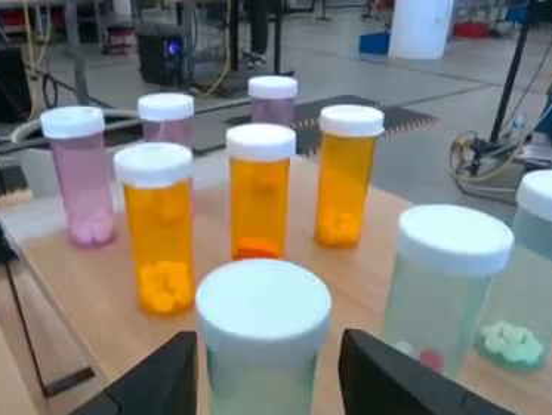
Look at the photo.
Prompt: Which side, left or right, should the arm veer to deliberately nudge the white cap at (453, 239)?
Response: right

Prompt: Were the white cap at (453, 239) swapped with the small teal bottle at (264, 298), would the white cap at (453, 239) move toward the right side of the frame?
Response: no

